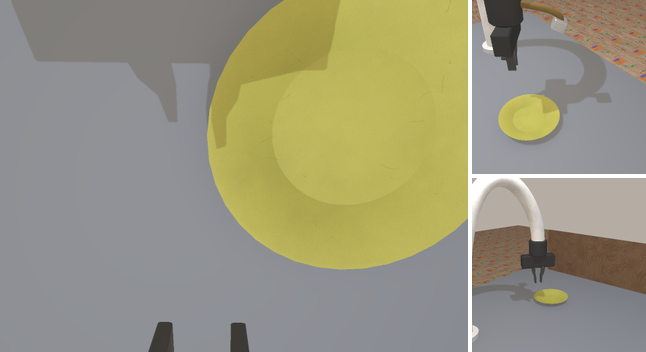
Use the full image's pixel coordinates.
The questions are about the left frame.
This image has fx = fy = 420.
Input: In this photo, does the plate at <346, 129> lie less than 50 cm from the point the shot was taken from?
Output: Yep.
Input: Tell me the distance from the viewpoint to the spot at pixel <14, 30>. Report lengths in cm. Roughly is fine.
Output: Approximately 21 cm.
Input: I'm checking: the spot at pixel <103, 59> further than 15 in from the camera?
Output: Nope.
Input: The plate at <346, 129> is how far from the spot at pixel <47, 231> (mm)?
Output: roughly 184 mm
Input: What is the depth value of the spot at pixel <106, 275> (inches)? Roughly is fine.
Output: 10 in or so.
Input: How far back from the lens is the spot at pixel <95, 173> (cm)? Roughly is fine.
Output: It's about 24 cm away.
